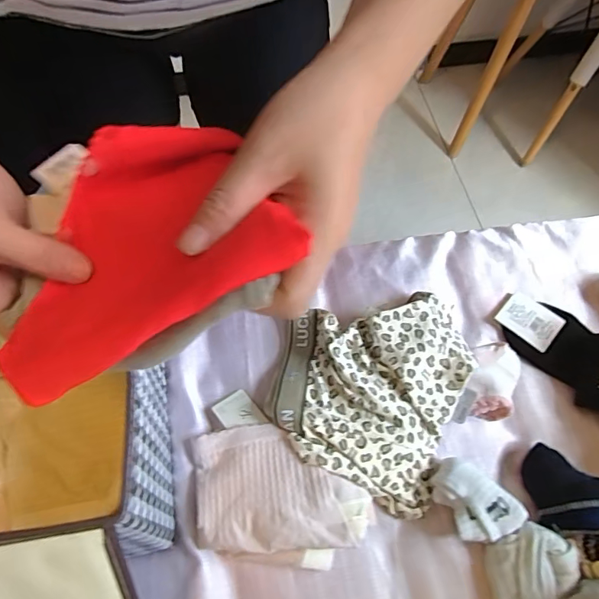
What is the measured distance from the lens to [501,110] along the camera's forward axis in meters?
1.424

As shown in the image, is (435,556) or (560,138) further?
(560,138)

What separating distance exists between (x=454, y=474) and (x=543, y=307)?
0.754ft

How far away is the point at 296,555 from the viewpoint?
381mm

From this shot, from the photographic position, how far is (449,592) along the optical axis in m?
0.376

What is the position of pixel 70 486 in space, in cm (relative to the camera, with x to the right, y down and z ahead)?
(-18.5, 15.2, 35.0)

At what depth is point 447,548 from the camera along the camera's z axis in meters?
0.391

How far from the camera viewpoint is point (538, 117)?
133.4cm

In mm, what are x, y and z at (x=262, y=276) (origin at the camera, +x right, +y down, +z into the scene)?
(-16, -9, 195)

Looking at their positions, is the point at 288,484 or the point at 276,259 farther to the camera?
the point at 288,484

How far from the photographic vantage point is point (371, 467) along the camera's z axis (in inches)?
15.98

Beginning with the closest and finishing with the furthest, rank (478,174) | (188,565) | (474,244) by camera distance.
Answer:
1. (188,565)
2. (474,244)
3. (478,174)

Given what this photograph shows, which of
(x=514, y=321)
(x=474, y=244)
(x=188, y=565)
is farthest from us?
(x=474, y=244)

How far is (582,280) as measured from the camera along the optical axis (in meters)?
0.537

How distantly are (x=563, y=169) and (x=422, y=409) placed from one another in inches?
47.06

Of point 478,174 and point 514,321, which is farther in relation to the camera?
point 478,174

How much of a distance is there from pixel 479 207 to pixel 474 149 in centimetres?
20.3

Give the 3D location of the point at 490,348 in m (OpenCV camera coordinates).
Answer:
(0.195, 0.052, 0.464)

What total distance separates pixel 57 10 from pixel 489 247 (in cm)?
48.4

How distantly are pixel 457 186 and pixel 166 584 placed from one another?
1258mm

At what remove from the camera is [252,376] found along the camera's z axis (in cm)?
47.6

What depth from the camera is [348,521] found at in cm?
38.2

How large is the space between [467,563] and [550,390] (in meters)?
0.199
